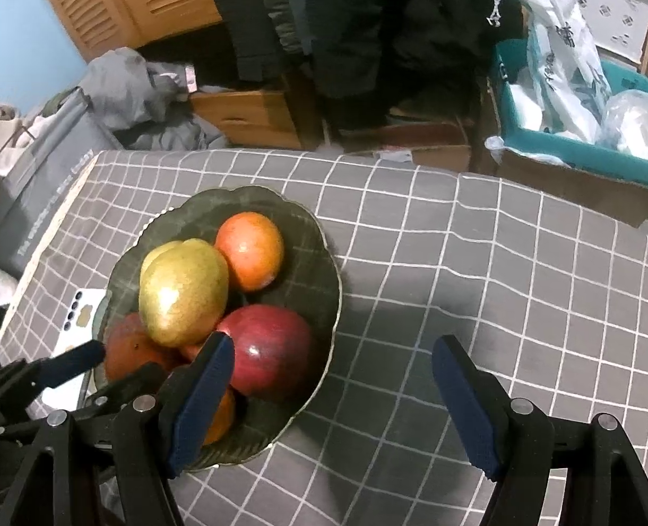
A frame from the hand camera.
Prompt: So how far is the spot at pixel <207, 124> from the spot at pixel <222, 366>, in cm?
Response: 91.5 cm.

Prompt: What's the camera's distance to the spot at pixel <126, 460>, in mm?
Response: 52 mm.

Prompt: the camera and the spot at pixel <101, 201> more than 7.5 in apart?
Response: Yep.

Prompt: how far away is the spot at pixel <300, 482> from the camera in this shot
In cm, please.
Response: 19.5 cm.

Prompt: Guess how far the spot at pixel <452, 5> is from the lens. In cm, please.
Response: 34.9 cm.

